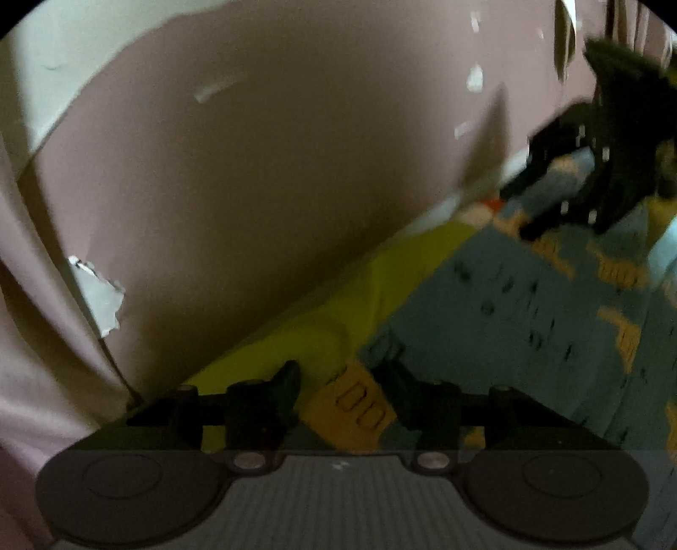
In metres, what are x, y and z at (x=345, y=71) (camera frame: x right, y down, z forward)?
(0.001, -0.131, 0.154)

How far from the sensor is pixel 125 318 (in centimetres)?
16.3

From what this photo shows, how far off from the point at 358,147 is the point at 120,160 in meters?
0.150

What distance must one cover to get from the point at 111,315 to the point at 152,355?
0.157ft

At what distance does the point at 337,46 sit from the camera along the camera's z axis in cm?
14.0

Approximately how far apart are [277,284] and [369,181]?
103 mm

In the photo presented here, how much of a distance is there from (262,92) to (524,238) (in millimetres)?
190

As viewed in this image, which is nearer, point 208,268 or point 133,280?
point 133,280

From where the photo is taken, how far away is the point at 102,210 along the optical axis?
11.9 cm

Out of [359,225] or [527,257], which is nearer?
[527,257]

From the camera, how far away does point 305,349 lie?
0.468 feet

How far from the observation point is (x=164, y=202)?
0.464ft

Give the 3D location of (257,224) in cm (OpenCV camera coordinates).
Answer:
(-5.4, -4.1, 19.0)

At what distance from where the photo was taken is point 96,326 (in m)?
0.149

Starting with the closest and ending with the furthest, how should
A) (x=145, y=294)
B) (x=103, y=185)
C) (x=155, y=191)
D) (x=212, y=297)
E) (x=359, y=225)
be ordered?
(x=103, y=185) → (x=155, y=191) → (x=145, y=294) → (x=212, y=297) → (x=359, y=225)

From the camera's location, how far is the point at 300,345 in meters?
0.143

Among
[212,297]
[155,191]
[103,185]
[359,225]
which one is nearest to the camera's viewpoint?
[103,185]

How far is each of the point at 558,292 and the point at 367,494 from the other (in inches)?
7.10

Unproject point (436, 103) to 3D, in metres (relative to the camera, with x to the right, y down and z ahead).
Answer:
(0.075, -0.152, 0.213)

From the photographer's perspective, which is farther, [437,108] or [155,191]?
[437,108]

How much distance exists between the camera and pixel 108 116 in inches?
3.70

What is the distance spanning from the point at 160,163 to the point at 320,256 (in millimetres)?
140

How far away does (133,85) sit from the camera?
0.093 m
